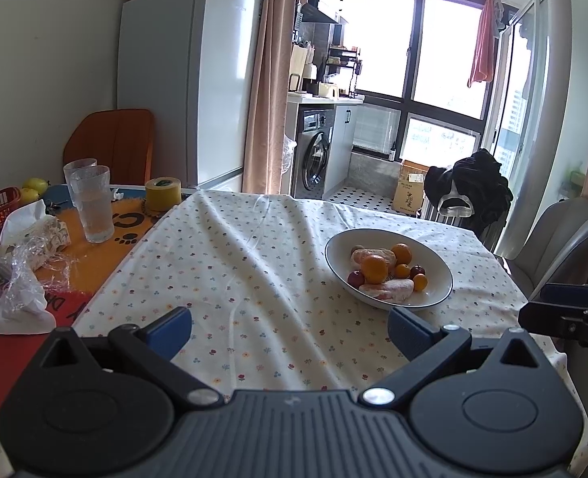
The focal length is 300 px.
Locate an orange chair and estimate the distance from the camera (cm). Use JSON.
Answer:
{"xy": [109, 142], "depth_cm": 101.6}

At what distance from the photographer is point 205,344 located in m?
0.32

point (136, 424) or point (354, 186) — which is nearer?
point (136, 424)

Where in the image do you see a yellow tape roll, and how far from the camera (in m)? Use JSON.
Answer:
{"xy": [163, 195], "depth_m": 0.580}

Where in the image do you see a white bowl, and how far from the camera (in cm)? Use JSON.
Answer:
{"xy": [440, 269], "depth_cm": 44.8}

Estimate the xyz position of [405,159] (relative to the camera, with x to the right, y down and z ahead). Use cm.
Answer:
(112.5, -79.9, 281.7)

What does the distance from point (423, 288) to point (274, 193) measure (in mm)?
1227

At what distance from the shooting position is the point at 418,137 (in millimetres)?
2690

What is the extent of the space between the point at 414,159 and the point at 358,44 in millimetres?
1312

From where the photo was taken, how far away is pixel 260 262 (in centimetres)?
45.6

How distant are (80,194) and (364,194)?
272.3 cm

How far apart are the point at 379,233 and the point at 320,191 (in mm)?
1902

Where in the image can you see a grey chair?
[565, 239]

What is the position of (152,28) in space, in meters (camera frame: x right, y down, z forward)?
(-0.567, -0.849, 0.890)

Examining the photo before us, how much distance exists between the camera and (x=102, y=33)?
0.89 meters

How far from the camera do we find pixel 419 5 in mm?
2010

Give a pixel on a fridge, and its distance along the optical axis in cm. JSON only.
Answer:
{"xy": [190, 86], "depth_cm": 94.8}

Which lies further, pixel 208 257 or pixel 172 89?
pixel 172 89

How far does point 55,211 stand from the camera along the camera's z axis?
0.54m

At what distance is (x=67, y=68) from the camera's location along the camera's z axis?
2.712 ft

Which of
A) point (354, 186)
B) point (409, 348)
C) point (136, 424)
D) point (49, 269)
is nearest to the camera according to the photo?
point (136, 424)

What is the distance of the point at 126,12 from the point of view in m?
0.89
